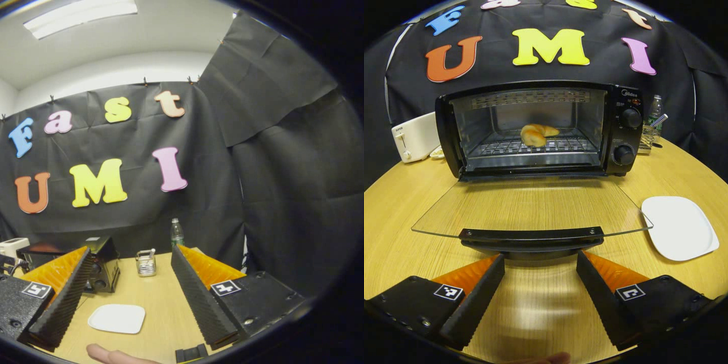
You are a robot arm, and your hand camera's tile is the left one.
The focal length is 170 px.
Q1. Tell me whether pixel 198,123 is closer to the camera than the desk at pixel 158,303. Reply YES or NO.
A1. NO.

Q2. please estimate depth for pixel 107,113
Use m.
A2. Its depth is about 0.994 m.

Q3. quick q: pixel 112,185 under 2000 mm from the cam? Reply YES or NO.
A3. YES.

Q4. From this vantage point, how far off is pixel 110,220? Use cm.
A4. Somewhere near 85.5 cm.

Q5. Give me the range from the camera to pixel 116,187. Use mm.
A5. That's 909 mm.

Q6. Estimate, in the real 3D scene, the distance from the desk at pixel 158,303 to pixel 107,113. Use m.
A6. Estimated: 1.268 m.

